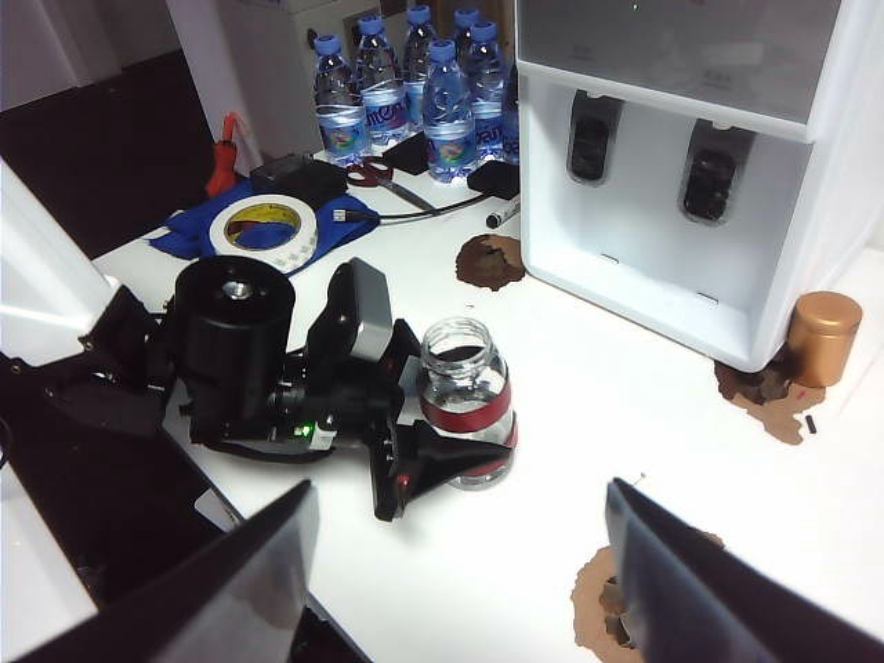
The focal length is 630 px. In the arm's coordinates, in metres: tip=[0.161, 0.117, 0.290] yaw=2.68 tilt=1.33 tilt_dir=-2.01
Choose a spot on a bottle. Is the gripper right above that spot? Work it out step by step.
Bottle: at (467, 405)
Going straight down, the gripper lands: below the image
Error right in the image ≈ 0.002 m
Error up in the image ≈ 0.210 m
Image right, in the arm's axes = (cos(yaw), sin(yaw)) = (cos(2.68), sin(2.68)) = (-0.895, 0.445)
Image up, in the arm's axes = (-sin(yaw), cos(yaw)) = (-0.445, -0.895)
Move = error right · image right + error up · image up = 0.002 · (-0.895, 0.445) + 0.210 · (-0.445, -0.895) = (-0.095, -0.187) m
Goal = tip + move = (0.161, 0.117) + (-0.095, -0.187) = (0.066, -0.070) m
Length of the move = √((-0.095)² + (-0.187)²) = 0.210 m
Lined up (within 0.02 m)? 0.210 ≥ 0.02, so no
